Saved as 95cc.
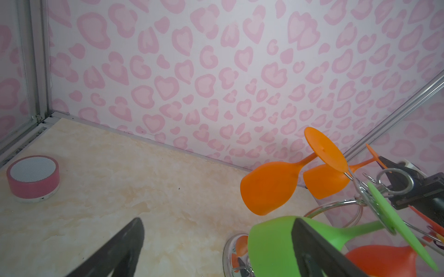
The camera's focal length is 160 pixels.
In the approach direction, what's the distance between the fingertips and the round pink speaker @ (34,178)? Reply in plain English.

Roughly 0.153 m.

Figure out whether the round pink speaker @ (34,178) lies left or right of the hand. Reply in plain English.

The answer is left.

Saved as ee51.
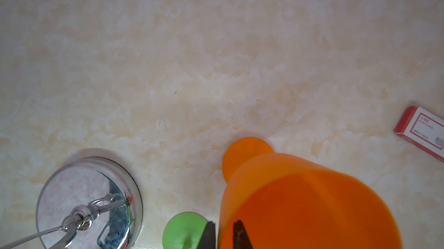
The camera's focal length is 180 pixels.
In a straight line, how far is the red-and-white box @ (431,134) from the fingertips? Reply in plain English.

About 0.299 m.

